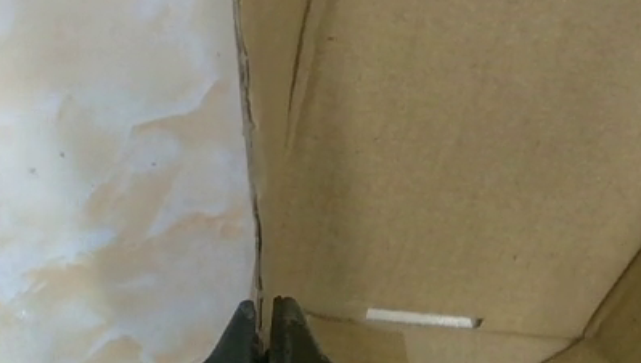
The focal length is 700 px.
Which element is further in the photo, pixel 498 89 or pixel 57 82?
pixel 57 82

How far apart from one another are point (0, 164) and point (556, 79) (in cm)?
13.0

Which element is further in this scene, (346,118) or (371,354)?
(371,354)

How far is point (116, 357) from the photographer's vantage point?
6.46 inches

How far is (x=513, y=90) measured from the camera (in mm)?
141

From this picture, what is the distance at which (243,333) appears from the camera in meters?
0.12

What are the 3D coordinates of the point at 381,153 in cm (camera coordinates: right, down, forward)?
(1.2, -0.6, 14.6)

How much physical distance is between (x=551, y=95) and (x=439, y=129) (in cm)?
2.3

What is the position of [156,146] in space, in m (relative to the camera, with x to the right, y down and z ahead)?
(-0.043, -0.009, 0.177)

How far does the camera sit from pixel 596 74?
140mm

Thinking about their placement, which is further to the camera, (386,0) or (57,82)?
(57,82)

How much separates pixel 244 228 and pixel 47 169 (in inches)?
2.05

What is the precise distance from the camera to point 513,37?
134 mm

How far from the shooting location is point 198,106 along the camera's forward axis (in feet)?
0.60

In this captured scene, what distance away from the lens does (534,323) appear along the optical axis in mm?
181

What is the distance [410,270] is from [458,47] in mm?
57

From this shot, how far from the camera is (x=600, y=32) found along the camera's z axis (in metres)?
0.14

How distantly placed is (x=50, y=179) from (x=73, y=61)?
0.03m

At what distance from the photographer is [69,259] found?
16.7cm

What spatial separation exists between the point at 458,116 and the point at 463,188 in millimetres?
19

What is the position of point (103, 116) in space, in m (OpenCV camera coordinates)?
(-0.056, -0.017, 0.177)
